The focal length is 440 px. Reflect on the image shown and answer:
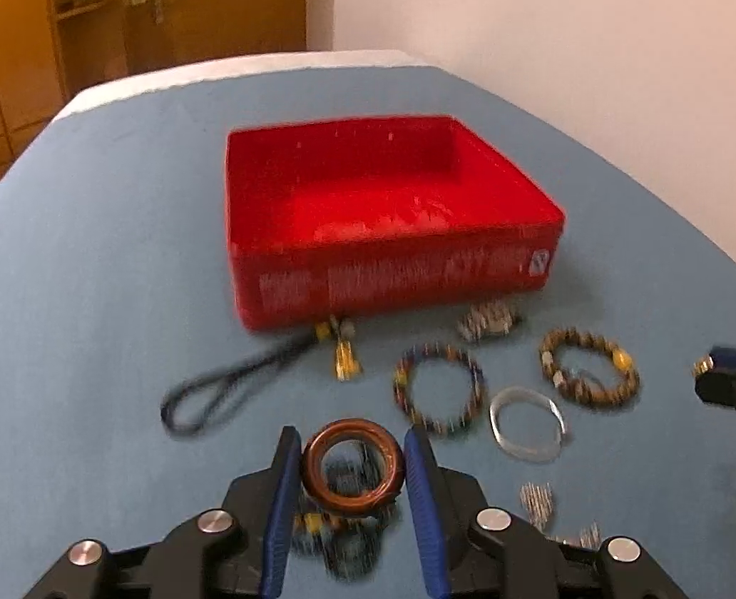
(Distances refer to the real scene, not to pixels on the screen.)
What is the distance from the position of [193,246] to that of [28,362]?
17.9 centimetres

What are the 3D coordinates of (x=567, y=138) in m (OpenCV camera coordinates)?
(0.354, -0.289, 0.682)

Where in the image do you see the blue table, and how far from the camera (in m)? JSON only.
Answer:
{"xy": [68, 283], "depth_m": 0.329}

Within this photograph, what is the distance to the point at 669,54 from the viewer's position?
1.565 ft

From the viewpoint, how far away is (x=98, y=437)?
22.2cm

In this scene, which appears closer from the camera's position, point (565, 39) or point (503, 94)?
point (565, 39)

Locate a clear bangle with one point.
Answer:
[528,423]

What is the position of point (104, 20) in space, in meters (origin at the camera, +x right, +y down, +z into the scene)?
(-1.330, -1.472, 1.605)

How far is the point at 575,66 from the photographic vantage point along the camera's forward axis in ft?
2.22

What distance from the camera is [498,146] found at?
592 mm

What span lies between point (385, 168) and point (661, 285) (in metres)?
0.33

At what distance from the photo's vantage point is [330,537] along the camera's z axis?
18.9 cm

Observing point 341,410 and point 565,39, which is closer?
point 341,410

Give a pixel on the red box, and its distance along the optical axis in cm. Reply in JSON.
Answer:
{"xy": [389, 218], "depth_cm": 41.5}

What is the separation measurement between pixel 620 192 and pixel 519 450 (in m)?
0.46

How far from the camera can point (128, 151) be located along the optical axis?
55.2 centimetres

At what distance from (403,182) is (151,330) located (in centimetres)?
31.0

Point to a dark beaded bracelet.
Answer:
(339, 536)

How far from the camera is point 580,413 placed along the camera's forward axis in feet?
0.83

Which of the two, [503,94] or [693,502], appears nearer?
[693,502]

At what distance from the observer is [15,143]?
155.5cm

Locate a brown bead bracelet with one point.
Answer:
(588, 375)

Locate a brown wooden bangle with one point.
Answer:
(353, 468)
